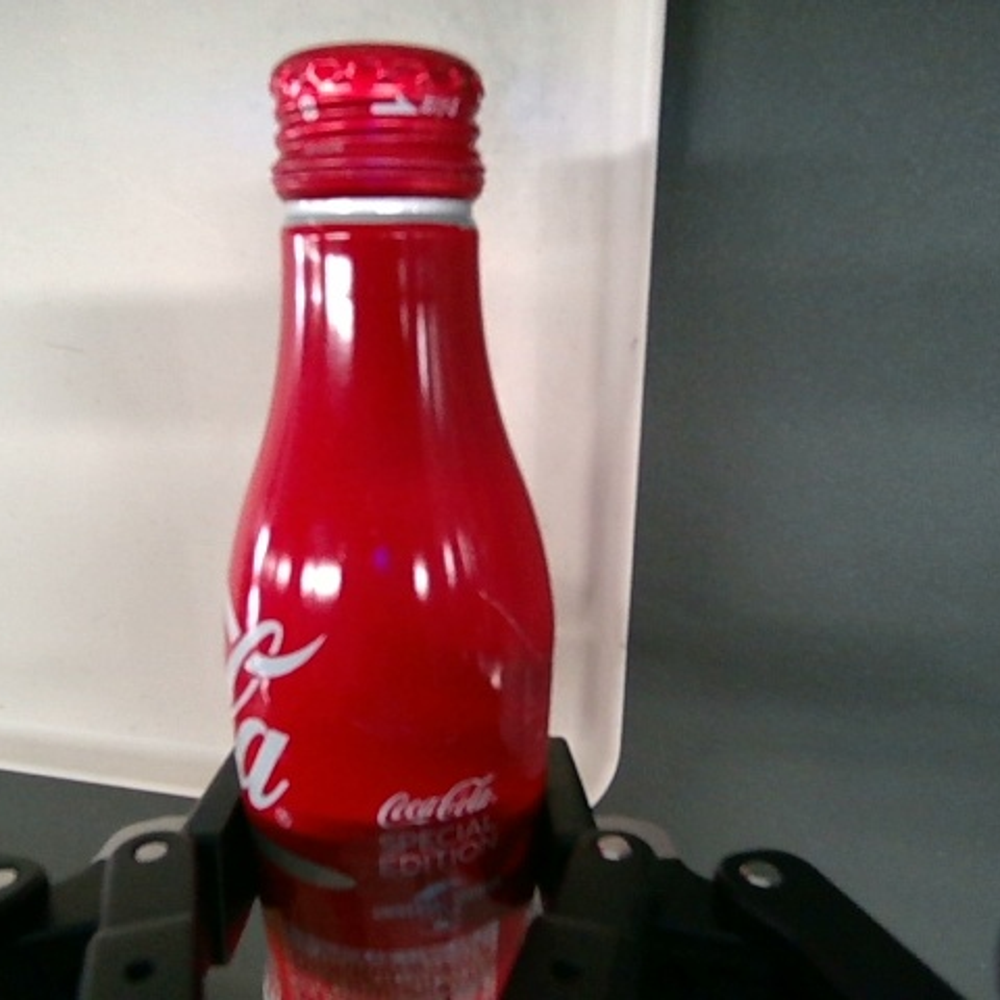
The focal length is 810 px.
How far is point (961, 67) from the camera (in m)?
0.16
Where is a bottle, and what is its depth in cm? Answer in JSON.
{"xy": [388, 623], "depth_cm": 10.2}
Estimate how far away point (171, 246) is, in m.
0.20
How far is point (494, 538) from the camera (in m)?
0.11
